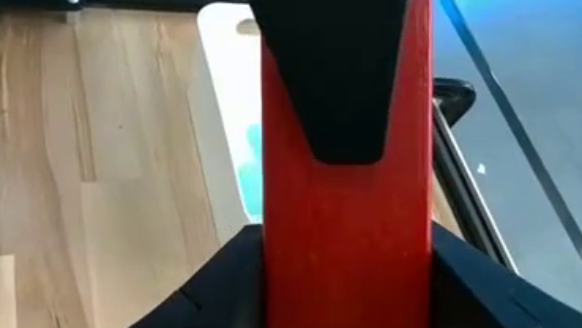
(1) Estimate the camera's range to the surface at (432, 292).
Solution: 8.6 cm
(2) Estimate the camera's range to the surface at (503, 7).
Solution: 263.7 cm
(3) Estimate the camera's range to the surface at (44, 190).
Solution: 35.8 cm
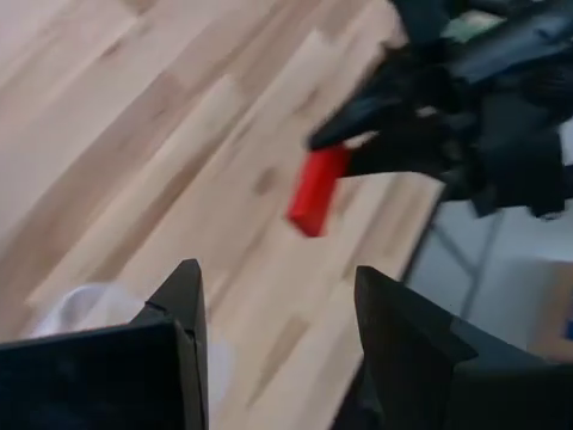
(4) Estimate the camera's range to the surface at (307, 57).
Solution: 46.5 cm
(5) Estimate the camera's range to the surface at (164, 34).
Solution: 36.2 cm
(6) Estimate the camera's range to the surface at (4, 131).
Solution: 28.6 cm
